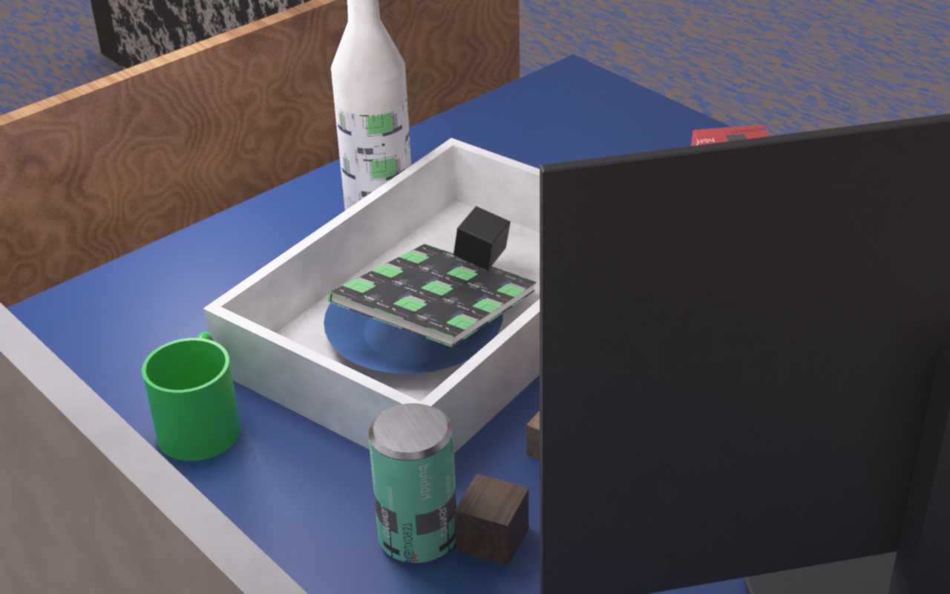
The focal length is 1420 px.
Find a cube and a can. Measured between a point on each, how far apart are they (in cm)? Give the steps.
Cube: pixel (492, 519), depth ≈ 112.8 cm
Can: pixel (413, 482), depth ≈ 109.5 cm
Difference in the image plane ≈ 7.0 cm
Depth difference = 112.8 - 109.5 = 3.3 cm
Distance = √(difference in the image plane² + depth difference²) = √(7.0² + 3.3²) = 7.7 cm
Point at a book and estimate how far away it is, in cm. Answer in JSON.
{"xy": [433, 294], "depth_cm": 134.7}
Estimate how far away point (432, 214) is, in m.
1.562
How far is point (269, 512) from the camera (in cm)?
120.6
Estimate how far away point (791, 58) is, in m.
3.716
